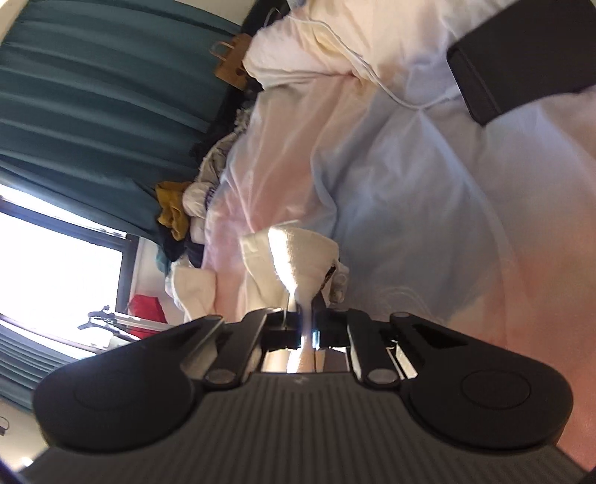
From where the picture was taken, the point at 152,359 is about 6 cm away.
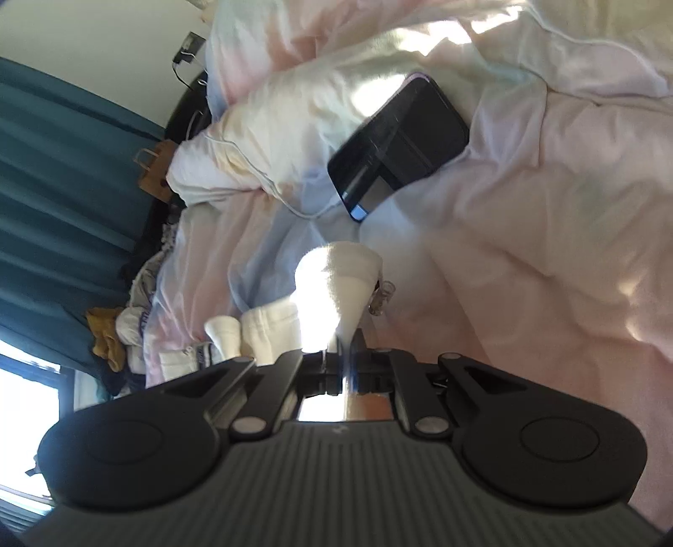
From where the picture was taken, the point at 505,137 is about 18 cm away.
